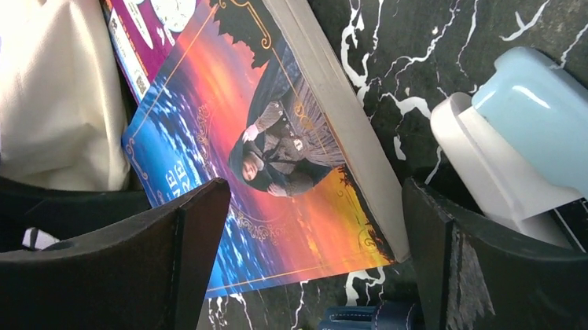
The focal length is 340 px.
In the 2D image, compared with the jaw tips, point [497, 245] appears lower.
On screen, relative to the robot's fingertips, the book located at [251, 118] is higher.
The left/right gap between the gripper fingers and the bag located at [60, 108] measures 7.9 in left.
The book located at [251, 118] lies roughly 1.9 in from the fingertips.
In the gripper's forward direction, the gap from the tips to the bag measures 4.3 in.
